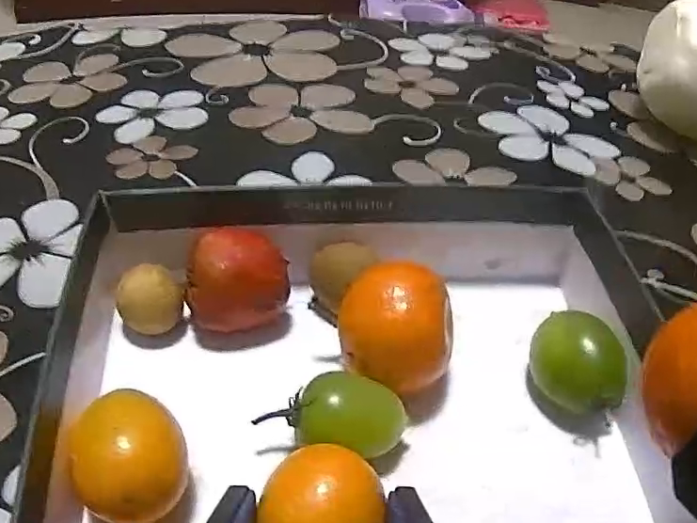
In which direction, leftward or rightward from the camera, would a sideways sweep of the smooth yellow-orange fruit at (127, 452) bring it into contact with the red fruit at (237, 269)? rightward
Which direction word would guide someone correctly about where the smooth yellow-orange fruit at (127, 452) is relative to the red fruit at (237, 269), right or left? left
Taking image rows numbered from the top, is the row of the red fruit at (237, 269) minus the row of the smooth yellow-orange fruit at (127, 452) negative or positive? negative
